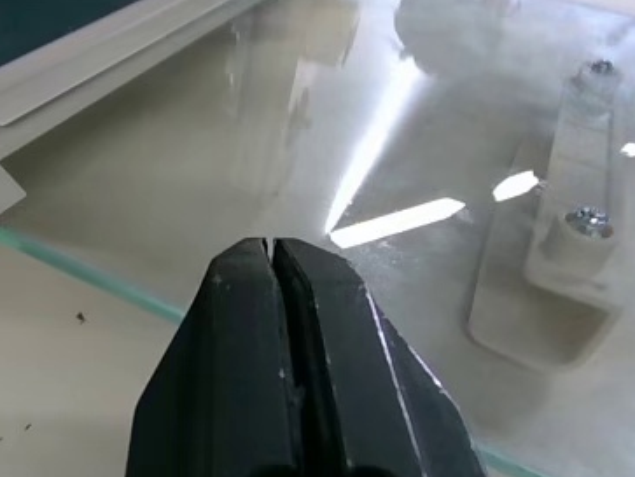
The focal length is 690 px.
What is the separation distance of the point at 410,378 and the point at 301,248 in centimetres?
2.5

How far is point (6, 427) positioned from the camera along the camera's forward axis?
0.423 ft

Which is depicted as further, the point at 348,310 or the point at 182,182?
the point at 182,182

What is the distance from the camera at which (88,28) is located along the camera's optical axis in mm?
196

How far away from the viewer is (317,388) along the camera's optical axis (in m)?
0.066

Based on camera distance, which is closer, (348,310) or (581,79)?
(348,310)

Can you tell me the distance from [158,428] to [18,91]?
12.5 centimetres

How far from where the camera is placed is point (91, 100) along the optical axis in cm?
17.0

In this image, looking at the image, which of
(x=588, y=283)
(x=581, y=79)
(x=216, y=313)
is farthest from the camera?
(x=581, y=79)

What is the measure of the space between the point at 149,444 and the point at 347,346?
21 millimetres

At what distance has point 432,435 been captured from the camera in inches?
2.52

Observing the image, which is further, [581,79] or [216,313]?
[581,79]

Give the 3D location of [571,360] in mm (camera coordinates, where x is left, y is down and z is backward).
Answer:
(-58, 28, -169)

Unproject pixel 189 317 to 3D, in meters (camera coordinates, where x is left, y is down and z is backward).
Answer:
(0.014, 0.009, -0.076)

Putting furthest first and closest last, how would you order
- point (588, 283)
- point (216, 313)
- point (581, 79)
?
point (581, 79) > point (588, 283) > point (216, 313)

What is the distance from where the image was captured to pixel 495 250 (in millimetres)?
192

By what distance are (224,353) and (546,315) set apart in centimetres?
12.9

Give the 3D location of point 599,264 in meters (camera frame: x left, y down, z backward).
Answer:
(-0.074, 0.007, -0.194)

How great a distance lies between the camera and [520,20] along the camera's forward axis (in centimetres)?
34.6

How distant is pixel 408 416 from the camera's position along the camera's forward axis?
65 mm

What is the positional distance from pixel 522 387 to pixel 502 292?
0.028 m

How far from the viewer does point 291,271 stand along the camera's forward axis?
8.4 centimetres

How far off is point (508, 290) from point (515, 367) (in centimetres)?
2.4
